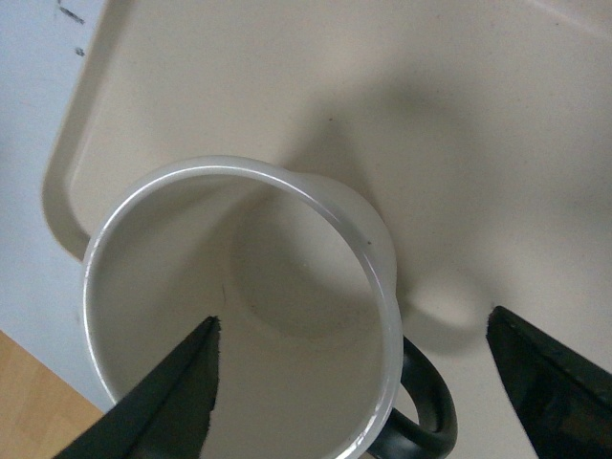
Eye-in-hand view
- I'd like the distance from the camera to pixel column 310, row 193.
- 8.9 cm
- Guess how far pixel column 349, row 113 is from the lens.
- 16.8 cm
- How far is pixel column 357, row 102 from me, looking through this camera?
- 16.7 cm
